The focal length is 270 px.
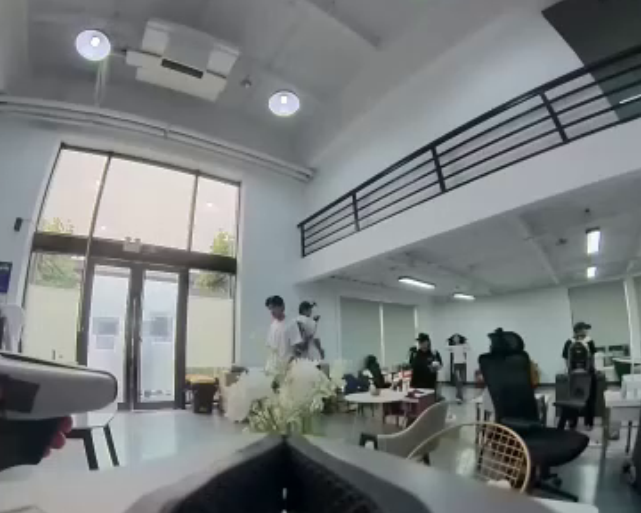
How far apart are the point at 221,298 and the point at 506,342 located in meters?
4.303

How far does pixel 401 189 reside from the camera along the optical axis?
12.970ft

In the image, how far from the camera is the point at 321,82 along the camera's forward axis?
15.618ft

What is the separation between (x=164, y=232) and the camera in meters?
4.243

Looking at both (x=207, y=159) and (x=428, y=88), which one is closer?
(x=428, y=88)

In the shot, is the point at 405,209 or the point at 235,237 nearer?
the point at 405,209

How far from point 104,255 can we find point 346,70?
17.104 ft

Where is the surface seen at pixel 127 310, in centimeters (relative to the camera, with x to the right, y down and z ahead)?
(-315.6, 80.7, 367.2)

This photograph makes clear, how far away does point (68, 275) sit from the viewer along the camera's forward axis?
10.382 ft

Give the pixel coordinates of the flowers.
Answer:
(282, 396)

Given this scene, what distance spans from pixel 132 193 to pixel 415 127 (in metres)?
4.709

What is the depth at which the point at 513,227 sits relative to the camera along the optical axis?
322.7cm

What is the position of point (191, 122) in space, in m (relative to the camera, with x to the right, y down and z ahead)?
(-2.265, -2.527, 4.422)

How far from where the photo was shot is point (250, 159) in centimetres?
515.5

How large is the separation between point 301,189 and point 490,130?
396.9 cm

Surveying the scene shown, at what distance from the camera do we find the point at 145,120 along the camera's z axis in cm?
384.2

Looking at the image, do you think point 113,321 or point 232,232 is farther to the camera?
point 232,232

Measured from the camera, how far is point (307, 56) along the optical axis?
13.911 feet
